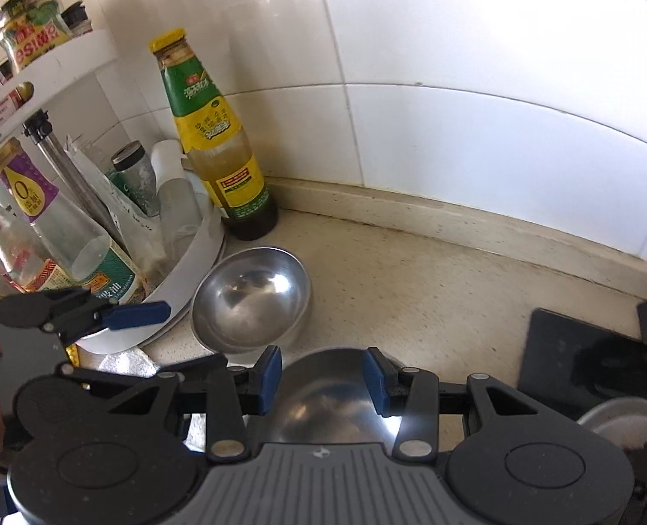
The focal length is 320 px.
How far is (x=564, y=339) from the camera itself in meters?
0.224

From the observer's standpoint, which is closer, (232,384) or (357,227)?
(232,384)

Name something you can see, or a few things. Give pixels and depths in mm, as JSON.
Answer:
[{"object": "black stove", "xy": [576, 355], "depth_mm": 210}, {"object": "white rack", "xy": [182, 278], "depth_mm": 317}]

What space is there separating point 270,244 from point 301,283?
0.128m

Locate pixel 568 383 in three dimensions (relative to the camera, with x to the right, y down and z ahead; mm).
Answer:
(210, 100, 198)

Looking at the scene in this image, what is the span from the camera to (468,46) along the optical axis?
18.2 centimetres

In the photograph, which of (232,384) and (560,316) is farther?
(560,316)

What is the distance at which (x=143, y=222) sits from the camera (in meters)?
0.347

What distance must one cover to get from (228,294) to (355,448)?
0.879ft

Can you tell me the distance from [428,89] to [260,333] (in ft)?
0.850

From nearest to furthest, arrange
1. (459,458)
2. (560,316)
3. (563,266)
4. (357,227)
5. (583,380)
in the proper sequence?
(459,458) < (583,380) < (560,316) < (563,266) < (357,227)

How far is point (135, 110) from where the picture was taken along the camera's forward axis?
1.382ft

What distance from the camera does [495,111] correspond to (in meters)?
0.213

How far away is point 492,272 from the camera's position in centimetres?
29.4

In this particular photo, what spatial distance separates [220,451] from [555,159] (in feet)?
0.981

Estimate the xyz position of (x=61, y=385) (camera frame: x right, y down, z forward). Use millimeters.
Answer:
(-124, 56, 104)

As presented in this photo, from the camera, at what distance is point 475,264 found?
0.305 metres

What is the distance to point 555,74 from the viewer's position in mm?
159
